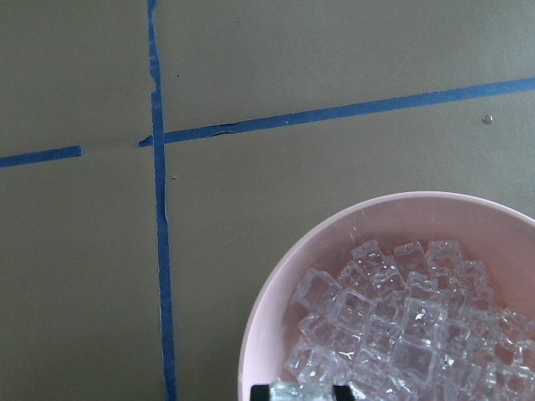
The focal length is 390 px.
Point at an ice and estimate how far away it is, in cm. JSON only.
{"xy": [316, 291], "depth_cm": 26.3}
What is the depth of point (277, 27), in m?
0.351
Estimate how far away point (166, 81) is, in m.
0.353
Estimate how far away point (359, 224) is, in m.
0.237
